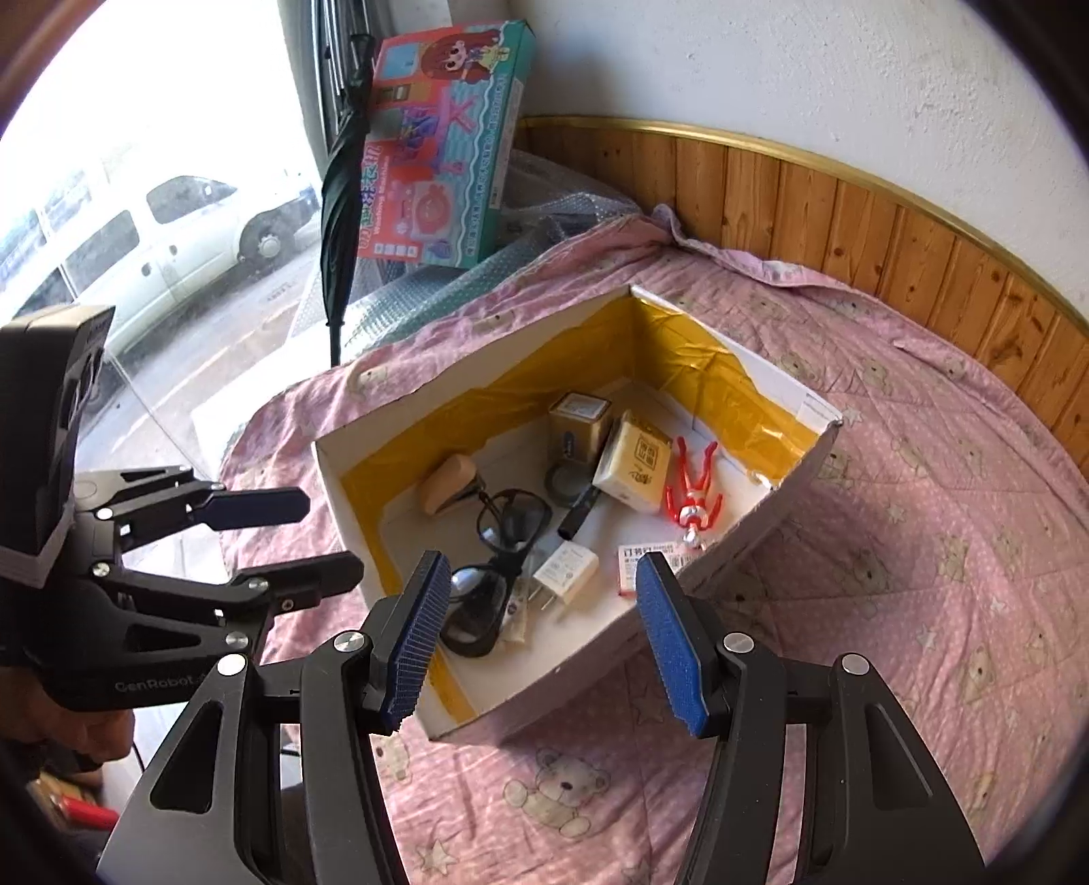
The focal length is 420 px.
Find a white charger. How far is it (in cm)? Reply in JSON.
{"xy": [565, 569], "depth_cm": 29.6}
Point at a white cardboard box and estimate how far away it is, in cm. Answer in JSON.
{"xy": [382, 436], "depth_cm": 31.0}
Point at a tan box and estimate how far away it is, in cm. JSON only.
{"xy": [579, 423], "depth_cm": 34.2}
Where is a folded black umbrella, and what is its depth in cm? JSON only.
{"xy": [344, 191], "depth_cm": 52.4}
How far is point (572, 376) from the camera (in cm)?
39.4
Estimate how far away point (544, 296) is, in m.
0.571
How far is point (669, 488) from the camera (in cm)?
33.5
